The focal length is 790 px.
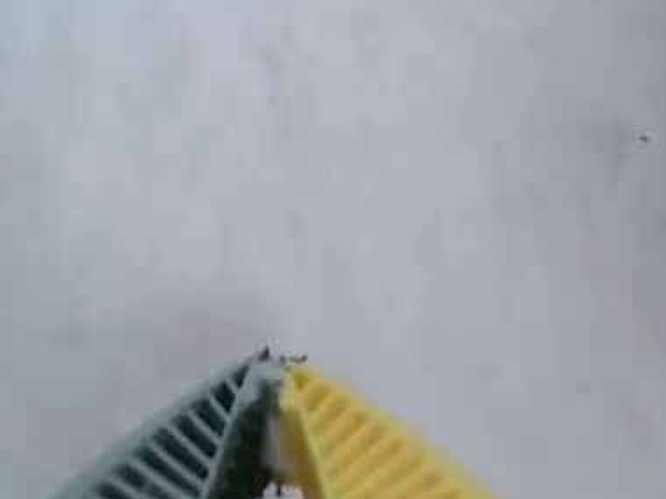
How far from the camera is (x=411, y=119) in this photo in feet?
0.597

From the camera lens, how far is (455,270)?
0.560 ft

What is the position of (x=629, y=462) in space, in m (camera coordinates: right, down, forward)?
(0.057, 0.041, 0.156)

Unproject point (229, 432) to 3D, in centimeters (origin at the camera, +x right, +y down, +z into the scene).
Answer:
(-1.4, 2.6, 11.1)

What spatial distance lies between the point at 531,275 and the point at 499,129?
3.4 cm

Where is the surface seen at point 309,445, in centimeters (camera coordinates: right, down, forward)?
(-0.3, 2.7, 11.0)

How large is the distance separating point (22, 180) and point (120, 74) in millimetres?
35

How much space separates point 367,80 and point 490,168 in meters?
0.036

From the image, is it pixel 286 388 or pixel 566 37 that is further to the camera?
pixel 566 37

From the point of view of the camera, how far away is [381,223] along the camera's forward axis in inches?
6.92

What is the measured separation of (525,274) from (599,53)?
55 millimetres

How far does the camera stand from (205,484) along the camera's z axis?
10.1 cm

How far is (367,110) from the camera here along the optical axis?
0.184 m

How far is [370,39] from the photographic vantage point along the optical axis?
0.189 m

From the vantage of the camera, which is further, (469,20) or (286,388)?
(469,20)

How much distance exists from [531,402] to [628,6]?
0.309 ft

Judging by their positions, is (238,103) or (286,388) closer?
(286,388)

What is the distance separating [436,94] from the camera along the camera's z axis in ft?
0.601

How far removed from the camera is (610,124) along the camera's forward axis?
176 mm

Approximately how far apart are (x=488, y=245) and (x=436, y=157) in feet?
0.077

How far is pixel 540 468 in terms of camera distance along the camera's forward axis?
0.157m
